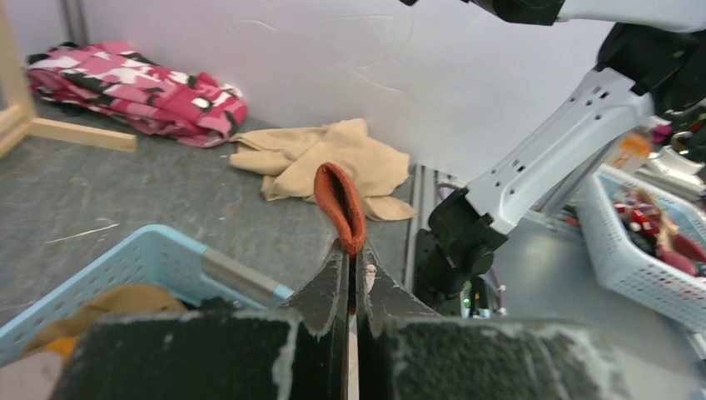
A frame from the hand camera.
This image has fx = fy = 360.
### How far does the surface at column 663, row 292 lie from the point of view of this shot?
58.2 cm

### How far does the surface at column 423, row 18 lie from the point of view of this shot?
59.9 cm

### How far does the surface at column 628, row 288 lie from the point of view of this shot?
60.4 cm

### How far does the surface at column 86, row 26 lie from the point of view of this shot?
70.4 cm

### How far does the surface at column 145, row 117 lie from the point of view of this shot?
55.0 cm

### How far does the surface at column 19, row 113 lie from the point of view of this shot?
47.4 cm

